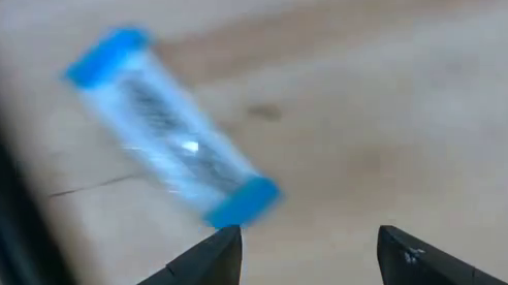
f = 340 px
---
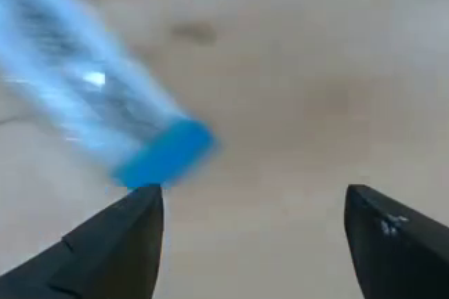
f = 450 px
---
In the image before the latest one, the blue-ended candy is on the left.
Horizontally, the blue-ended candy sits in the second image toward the left.
